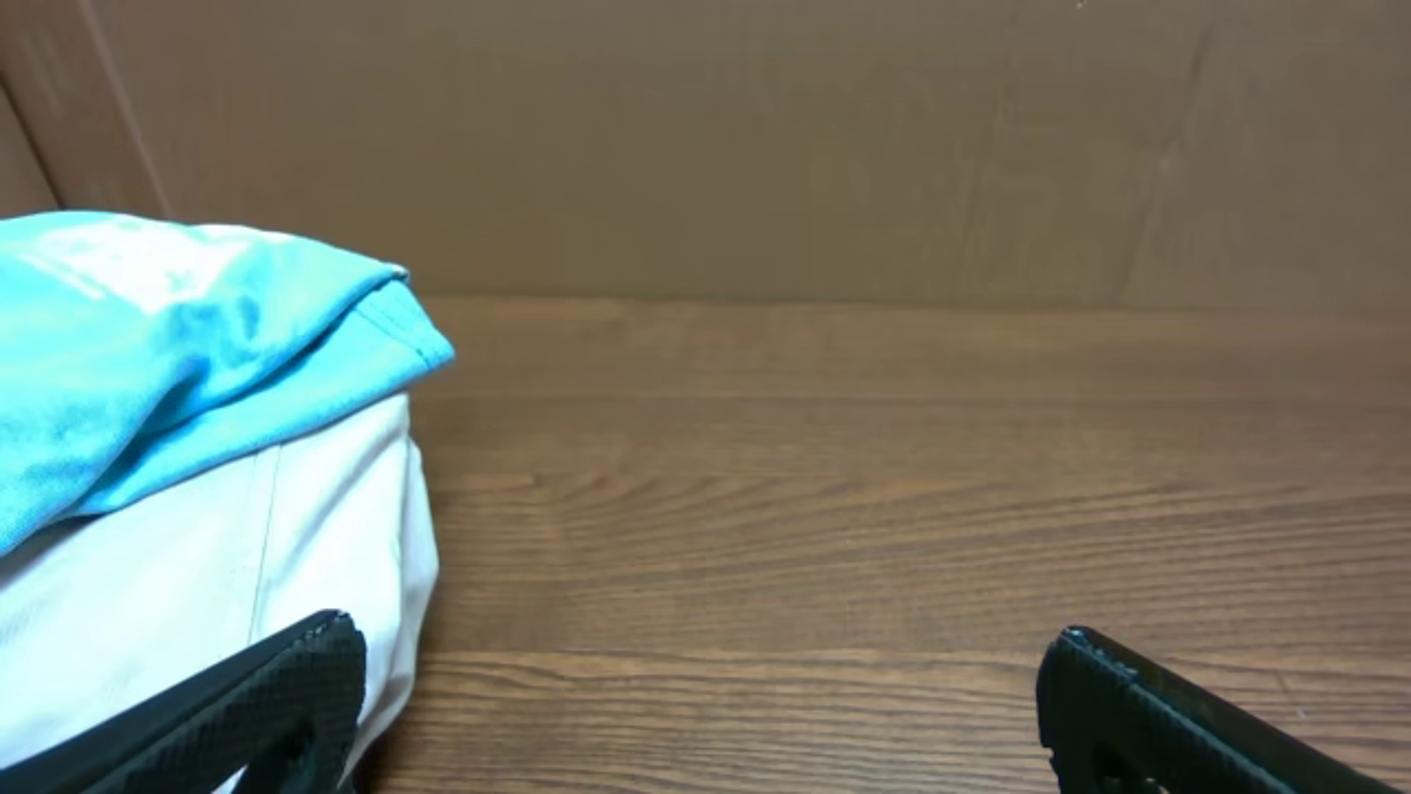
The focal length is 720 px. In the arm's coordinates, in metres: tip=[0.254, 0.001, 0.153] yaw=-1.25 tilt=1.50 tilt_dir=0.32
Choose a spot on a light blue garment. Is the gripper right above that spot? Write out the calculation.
Light blue garment: at (203, 338)
Where the gripper would land: below the picture
Error right in the picture ≈ -0.187 m
Error up in the picture ≈ 0.174 m
Picture right, in the arm's axes = (cos(yaw), sin(yaw)) = (cos(-1.25), sin(-1.25)) = (0.315, -0.949)
Picture up, in the arm's axes = (-sin(yaw), cos(yaw)) = (0.949, 0.315)
Move = error right * picture right + error up * picture up = -0.187 * (0.315, -0.949) + 0.174 * (0.949, 0.315) = (0.106, 0.232) m
Goal = tip + move = (0.254, 0.001) + (0.106, 0.232) = (0.360, 0.233) m
Length of the move = sqrt(0.106^2 + 0.232^2) = 0.255 m
Lined up (within 0.02 m)? 0.255 >= 0.02, so no
